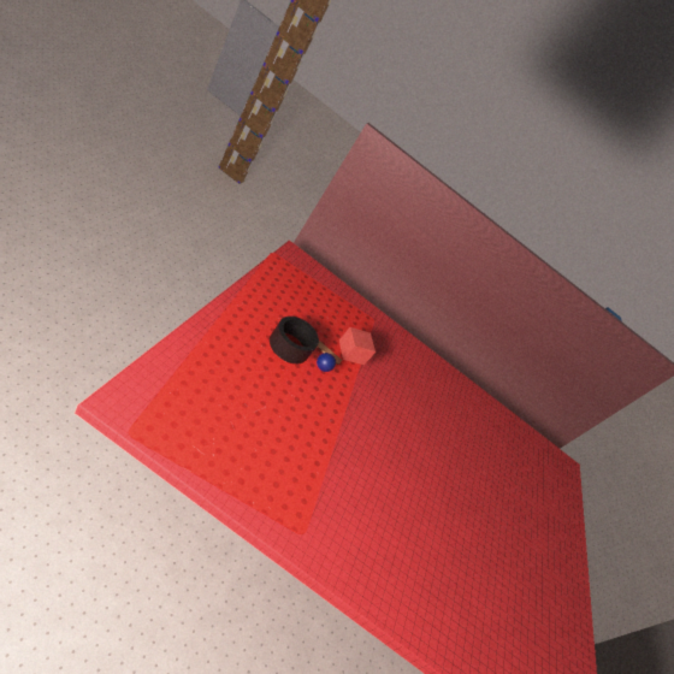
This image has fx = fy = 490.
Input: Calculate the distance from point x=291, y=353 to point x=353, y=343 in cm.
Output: 17
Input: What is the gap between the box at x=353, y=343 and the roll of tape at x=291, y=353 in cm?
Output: 9
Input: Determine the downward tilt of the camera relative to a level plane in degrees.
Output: 36
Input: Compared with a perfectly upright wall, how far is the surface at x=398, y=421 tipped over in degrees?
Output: 90
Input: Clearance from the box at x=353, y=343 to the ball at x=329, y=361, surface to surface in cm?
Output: 6
